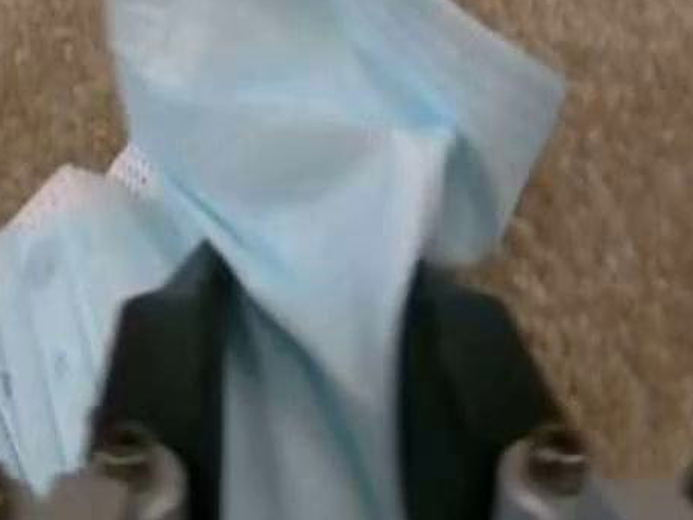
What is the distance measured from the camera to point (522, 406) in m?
0.09

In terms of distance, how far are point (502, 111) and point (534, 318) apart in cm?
2.8

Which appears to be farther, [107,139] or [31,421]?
[107,139]

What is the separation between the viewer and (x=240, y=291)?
12.6cm

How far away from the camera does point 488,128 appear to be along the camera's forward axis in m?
0.14

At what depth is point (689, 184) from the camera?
15.4 centimetres

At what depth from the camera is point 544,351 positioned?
135 millimetres

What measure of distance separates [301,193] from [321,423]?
0.100ft

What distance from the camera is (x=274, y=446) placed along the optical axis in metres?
0.12

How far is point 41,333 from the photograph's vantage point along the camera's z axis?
4.87 inches

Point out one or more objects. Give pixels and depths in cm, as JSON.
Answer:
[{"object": "blue mask", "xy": [312, 160], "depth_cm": 13.1}]

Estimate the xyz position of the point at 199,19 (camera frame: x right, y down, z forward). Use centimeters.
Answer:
(-2.8, -3.4, 14.0)

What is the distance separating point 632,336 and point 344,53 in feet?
0.21

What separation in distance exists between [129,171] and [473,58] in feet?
0.21

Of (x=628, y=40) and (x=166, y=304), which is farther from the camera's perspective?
(x=628, y=40)

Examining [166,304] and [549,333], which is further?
[549,333]

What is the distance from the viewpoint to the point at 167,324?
9.7cm

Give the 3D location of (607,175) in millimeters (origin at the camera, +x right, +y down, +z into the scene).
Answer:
(50, -12, 154)
